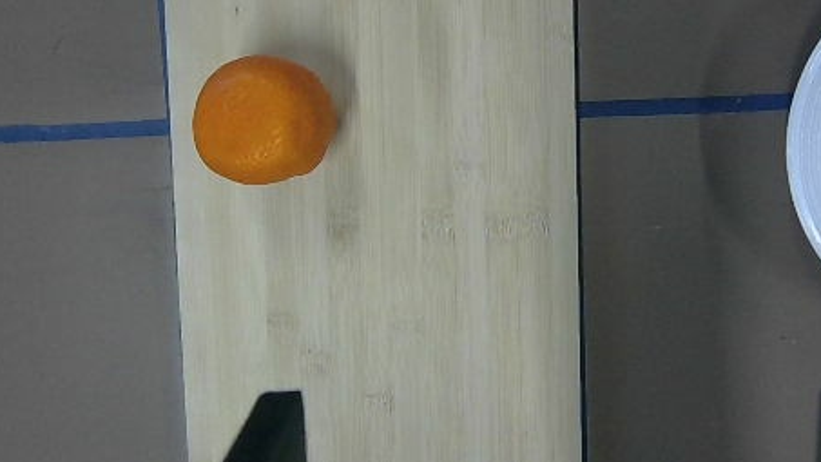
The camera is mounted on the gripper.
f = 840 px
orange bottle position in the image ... Not in the image
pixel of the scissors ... No scissors visible
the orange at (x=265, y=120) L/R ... Left
